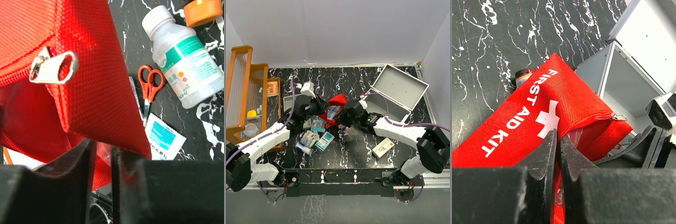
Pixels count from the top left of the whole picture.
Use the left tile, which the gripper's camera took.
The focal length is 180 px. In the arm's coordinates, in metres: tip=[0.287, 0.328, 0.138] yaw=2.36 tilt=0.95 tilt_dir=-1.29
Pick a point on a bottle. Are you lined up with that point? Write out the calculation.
Bottle: at (188, 60)
Where the gripper would land if lowered straight down: (182, 99)
Error right in the picture ≈ 0.019 m
Error up in the picture ≈ 0.053 m
Picture right, in the arm's axes = (cos(yaw), sin(yaw)) = (cos(2.36), sin(2.36)) = (-0.710, 0.704)
Picture up, in the arm's axes = (-sin(yaw), cos(yaw)) = (-0.704, -0.710)
Move = error right × picture right + error up × picture up = 0.019 × (-0.710, 0.704) + 0.053 × (-0.704, -0.710) = (-0.051, -0.024) m
New position = tip + move = (0.287, 0.328) + (-0.051, -0.024) = (0.236, 0.304) m
Distance to move = √((-0.051)² + (-0.024)²) = 0.056 m
Lined up (within 0.02 m)? 0.056 ≥ 0.02, so no
